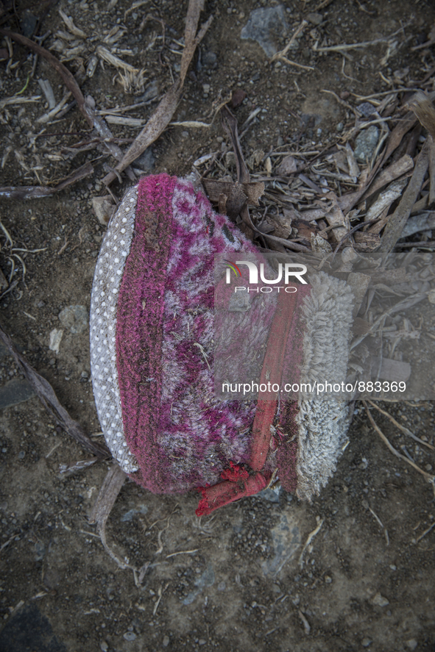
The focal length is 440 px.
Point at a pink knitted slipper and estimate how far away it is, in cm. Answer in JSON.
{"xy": [182, 356], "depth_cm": 22.6}
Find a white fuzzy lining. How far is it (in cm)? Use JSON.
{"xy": [322, 369], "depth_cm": 23.0}
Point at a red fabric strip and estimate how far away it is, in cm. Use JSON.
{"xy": [271, 378], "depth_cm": 23.8}
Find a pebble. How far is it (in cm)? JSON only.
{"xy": [266, 28], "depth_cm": 28.9}
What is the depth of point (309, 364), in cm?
22.9
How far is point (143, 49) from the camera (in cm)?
29.0
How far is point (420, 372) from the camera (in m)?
0.29
